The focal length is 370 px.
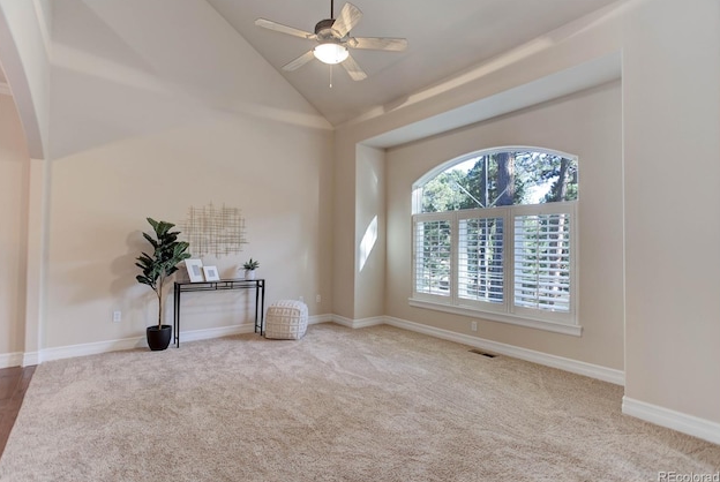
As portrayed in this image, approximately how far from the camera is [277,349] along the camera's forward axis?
15.0 feet

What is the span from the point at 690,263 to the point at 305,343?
4.01 m

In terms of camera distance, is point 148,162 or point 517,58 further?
point 148,162

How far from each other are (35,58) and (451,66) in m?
4.06

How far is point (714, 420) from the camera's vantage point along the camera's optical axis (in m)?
2.46

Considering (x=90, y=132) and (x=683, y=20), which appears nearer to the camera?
(x=683, y=20)

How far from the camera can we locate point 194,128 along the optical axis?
16.6 ft

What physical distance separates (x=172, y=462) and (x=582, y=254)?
12.9 feet

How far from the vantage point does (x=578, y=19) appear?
323cm

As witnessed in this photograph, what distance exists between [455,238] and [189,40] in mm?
4534

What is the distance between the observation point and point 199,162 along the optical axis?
509cm

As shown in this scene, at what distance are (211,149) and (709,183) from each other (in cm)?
529

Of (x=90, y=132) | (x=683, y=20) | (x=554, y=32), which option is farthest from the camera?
(x=90, y=132)

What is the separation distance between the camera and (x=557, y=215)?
3976mm

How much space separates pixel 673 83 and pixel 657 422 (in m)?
2.48

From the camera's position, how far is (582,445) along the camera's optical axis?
2401 mm

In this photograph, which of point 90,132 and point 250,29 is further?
point 250,29

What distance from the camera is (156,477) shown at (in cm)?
206

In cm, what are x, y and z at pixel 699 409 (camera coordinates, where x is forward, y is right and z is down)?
(252, 234, 117)

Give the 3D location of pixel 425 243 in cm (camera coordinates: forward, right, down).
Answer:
(554, 98, 4)

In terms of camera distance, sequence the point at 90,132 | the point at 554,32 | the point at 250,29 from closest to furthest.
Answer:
the point at 554,32, the point at 90,132, the point at 250,29

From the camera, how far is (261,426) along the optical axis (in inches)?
105

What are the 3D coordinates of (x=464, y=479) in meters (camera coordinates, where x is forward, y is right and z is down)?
(2.06, 0.59, 1.33)
